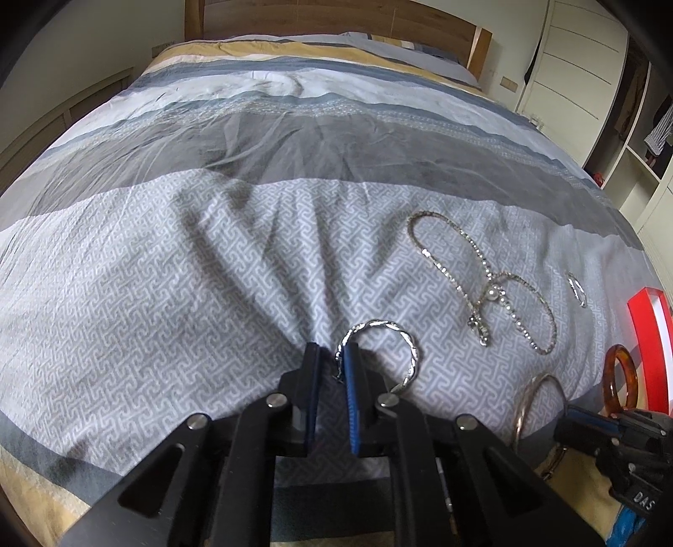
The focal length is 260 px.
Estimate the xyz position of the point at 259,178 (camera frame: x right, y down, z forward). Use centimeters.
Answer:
(-5.0, -7.1, 16.1)

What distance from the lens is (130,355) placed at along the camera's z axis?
81 millimetres

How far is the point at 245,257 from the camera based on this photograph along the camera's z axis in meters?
0.119

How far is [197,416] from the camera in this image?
67mm

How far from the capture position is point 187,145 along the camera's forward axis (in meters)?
0.185

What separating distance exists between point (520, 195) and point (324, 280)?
0.850 ft

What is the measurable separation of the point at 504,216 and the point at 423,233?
105 millimetres

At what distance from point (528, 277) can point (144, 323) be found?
0.230 m

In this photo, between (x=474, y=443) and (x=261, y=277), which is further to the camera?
(x=261, y=277)

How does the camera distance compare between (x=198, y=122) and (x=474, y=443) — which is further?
(x=198, y=122)

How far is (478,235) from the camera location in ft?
0.524

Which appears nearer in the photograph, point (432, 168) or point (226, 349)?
point (226, 349)

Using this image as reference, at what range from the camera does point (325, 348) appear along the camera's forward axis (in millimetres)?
105

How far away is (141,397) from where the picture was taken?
0.072 metres

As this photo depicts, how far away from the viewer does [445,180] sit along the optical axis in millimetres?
197

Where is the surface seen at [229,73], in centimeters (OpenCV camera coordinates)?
(-27.1, -55.0, 46.8)

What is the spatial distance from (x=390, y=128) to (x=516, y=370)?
10.49 inches
